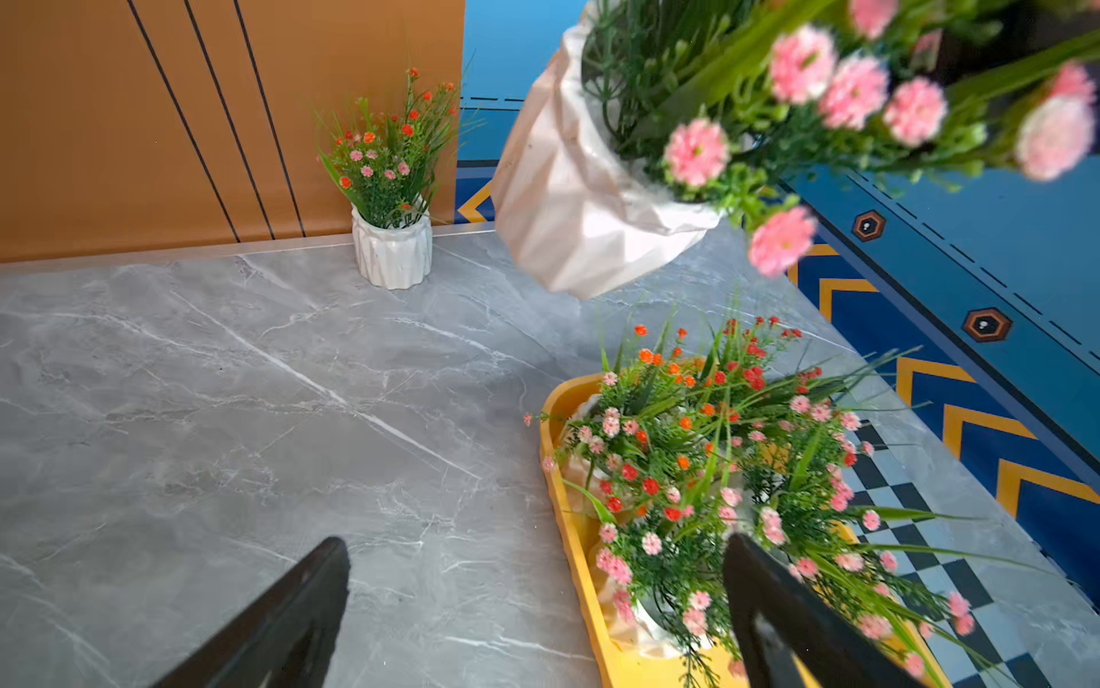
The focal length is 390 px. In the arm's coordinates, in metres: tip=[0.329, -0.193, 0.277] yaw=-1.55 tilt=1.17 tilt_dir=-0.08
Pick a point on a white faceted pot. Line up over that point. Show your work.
White faceted pot: at (572, 208)
Going straight down, the gripper lands at: (457, 638)
Offset right in the image ≈ 0.006 m
Offset up in the image ≈ 0.104 m
Image right, in the arm's axes = (cos(yaw), sin(yaw)) = (cos(-1.55), sin(-1.55)) = (0.021, -1.000)
Image up, in the arm's axes = (-sin(yaw), cos(yaw)) = (1.000, 0.021)
Move = offset right * image right + offset up * image up = 0.006 * (0.021, -1.000) + 0.104 * (1.000, 0.021) = (0.104, -0.004) m
Goal = tip + move = (0.329, -0.193) + (0.104, -0.004) = (0.433, -0.197) m
Length of the move = sqrt(0.104^2 + (-0.004)^2) = 0.104 m
Lined up before moving (within 0.02 m)? 0.104 >= 0.02, so no
